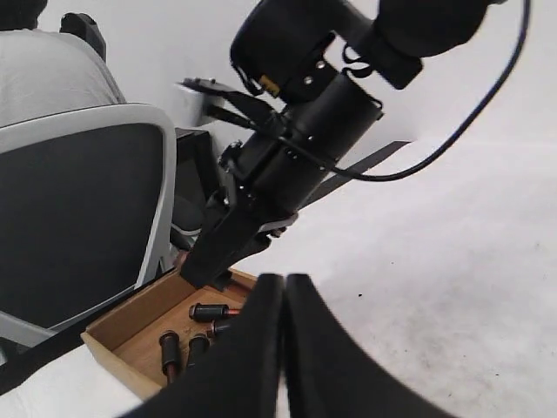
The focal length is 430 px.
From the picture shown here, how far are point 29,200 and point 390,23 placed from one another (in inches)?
23.60

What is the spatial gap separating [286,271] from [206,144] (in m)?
1.053

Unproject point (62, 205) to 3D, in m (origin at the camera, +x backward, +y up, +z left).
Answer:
(-0.694, -0.025, 0.348)

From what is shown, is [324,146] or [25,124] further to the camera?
[25,124]

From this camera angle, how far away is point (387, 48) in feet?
0.918

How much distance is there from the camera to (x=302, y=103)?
29.8 cm

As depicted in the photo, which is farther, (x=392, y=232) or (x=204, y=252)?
(x=392, y=232)

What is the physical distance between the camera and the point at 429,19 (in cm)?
25.8

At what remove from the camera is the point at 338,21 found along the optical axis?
0.281 meters

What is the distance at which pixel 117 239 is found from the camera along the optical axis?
79.2 centimetres

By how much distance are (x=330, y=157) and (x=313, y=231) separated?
1.106 feet

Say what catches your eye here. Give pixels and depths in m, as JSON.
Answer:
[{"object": "white table", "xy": [453, 261], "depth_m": 0.484}]

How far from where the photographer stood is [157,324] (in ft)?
1.637

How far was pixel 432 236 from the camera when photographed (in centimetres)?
54.2

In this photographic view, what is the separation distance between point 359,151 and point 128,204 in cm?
52.3

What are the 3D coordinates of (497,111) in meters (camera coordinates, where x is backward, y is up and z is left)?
(-0.757, 0.139, -0.381)

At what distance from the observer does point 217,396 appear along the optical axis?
63mm

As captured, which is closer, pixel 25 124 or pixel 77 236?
pixel 25 124
